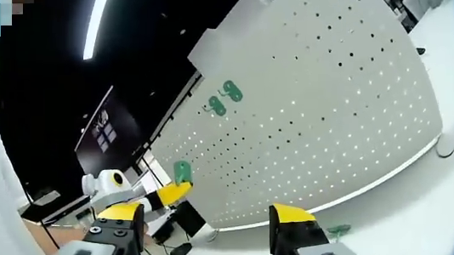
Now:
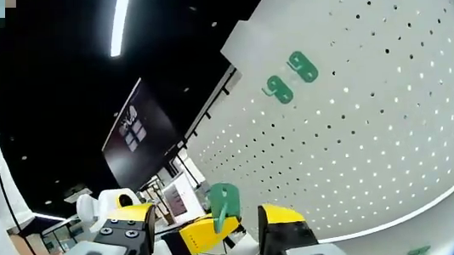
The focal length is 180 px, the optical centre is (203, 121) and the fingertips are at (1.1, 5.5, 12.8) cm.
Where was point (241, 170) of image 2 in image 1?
[203, 169]
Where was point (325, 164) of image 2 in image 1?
[277, 160]
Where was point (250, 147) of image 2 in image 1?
[212, 148]
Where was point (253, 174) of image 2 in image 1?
[214, 172]
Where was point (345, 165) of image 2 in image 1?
[294, 160]
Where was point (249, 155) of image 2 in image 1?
[211, 156]
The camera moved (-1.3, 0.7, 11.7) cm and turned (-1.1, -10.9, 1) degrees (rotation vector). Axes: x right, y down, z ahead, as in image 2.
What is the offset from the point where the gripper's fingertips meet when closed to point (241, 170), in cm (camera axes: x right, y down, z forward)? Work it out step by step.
In image 1: (203, 169)
Lens distortion: too large to triangulate
Depth by eye ≈ 37.0 cm
Right of the camera ≈ 7.9 cm
Down from the camera ≈ 10.4 cm
Offset = (right, down, depth) − fingertips = (7.9, 10.4, 37.0) − (1.1, 5.5, 12.8) = (6.8, 4.9, 24.2) cm
Between the fingers? no
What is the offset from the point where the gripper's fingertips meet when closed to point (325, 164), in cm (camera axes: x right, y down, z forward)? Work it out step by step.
In image 1: (277, 160)
Lens distortion: too large to triangulate
Depth by eye ≈ 22.2 cm
Right of the camera ≈ 18.3 cm
Down from the camera ≈ 6.4 cm
Offset = (right, down, depth) − fingertips = (18.3, 6.4, 22.2) − (1.1, 5.5, 12.8) = (17.2, 0.9, 9.4) cm
Between the fingers? no
